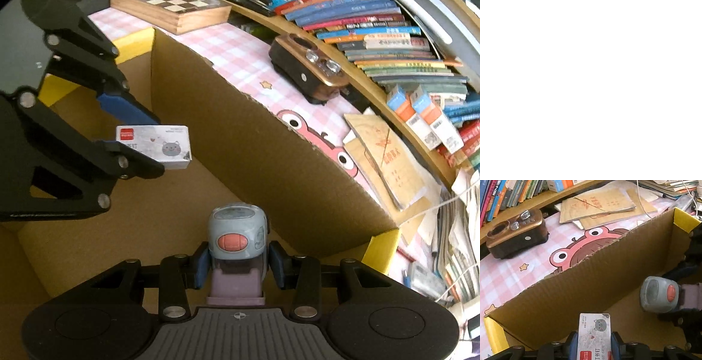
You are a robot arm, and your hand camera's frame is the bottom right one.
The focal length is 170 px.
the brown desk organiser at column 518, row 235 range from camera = 325 mm
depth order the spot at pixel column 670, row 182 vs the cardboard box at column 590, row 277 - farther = The spot at pixel column 670, row 182
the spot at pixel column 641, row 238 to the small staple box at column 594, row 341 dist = 119 mm
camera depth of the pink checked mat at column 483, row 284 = 321 mm
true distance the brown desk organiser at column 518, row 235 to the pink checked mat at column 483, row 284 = 129 mm
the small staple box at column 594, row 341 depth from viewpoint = 139 mm
